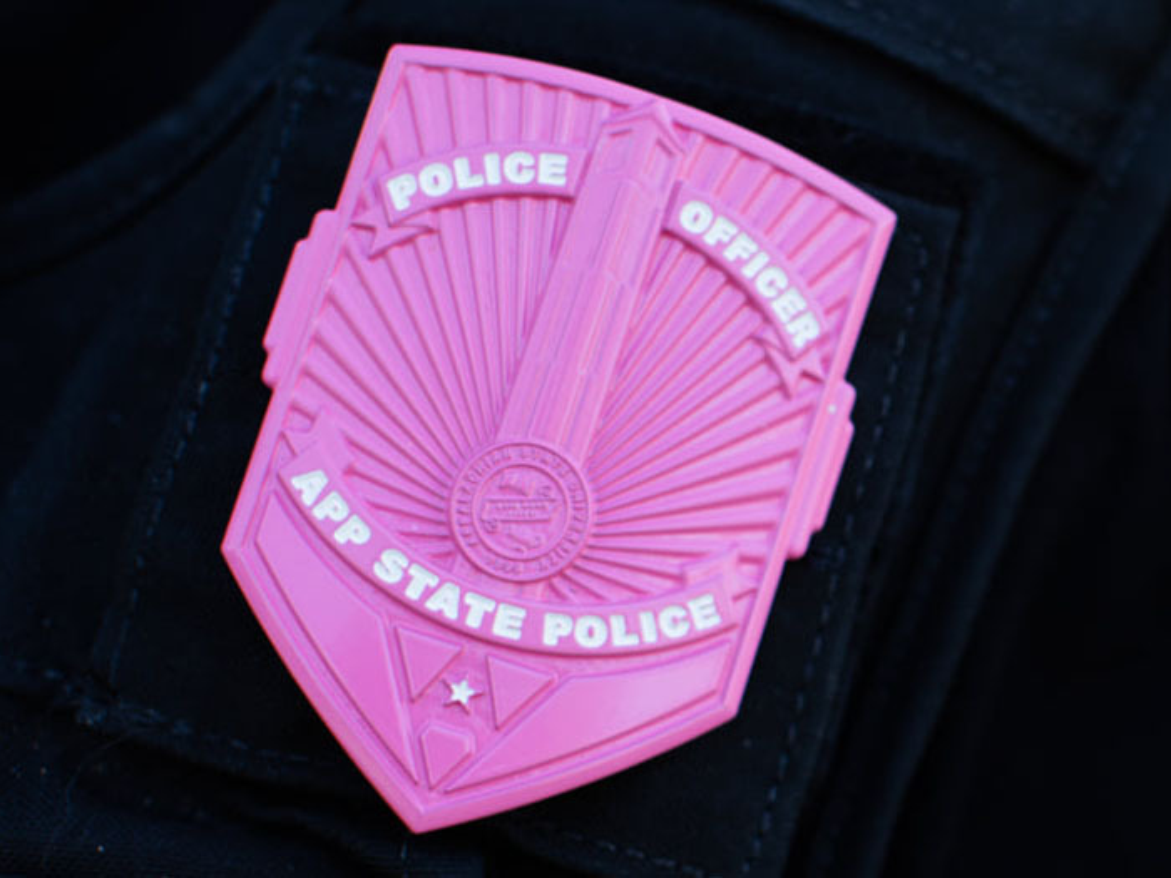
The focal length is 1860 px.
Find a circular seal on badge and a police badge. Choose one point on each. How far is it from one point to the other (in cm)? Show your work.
Circular seal on badge: at (521, 512), depth: about 20.1 cm
Police badge: at (544, 425), depth: about 20.3 cm
Gap in the image plane: about 1.0 cm
Depth gap = 20.3 - 20.1 = 0.2 cm
Distance = sqrt(gap in the image plane^2 + depth gap^2) = sqrt(1.0^2 + 0.2^2) = 1.0 cm
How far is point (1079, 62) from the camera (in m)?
0.224
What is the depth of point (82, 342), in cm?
22.6
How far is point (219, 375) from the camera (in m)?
0.210
